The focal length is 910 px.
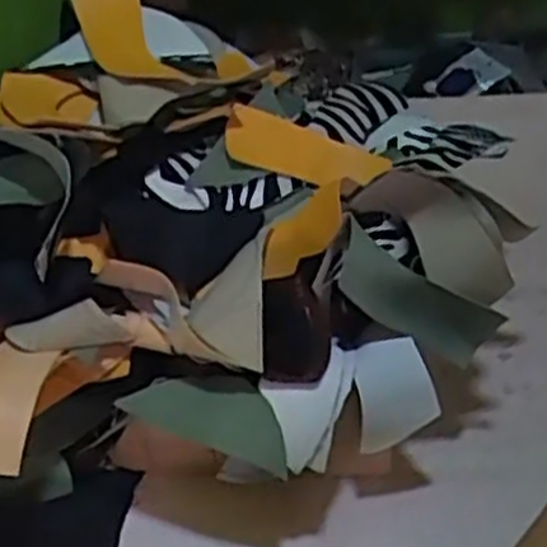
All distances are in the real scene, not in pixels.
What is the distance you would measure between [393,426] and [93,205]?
23.9 cm

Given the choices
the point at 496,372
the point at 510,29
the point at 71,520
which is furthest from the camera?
the point at 510,29

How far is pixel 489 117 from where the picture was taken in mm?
962

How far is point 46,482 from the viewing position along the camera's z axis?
2.030 feet

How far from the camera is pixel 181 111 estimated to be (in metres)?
0.628

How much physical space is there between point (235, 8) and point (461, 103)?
1.358 feet

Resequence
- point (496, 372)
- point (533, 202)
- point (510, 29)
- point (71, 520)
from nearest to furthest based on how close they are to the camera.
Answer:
1. point (71, 520)
2. point (496, 372)
3. point (533, 202)
4. point (510, 29)

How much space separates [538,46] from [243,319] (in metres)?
0.898

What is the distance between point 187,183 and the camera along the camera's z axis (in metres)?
0.602

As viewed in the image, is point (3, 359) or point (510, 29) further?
point (510, 29)

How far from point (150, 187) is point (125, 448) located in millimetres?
182

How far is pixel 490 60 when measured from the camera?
47.60 inches

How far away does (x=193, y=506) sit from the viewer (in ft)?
2.094

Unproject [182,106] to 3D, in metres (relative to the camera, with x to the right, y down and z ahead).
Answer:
(-0.063, -0.116, 0.632)

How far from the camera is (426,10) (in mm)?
1434

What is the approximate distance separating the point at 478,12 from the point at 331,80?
35.4 cm

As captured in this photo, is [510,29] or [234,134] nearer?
[234,134]

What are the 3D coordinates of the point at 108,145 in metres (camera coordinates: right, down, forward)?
(-0.105, -0.082, 0.584)

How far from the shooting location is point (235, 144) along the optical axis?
605 mm

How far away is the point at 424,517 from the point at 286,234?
0.209 m

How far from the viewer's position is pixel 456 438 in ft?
2.160

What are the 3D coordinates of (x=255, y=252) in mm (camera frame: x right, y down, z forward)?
(-12, -14, 587)

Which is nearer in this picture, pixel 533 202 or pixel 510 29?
pixel 533 202
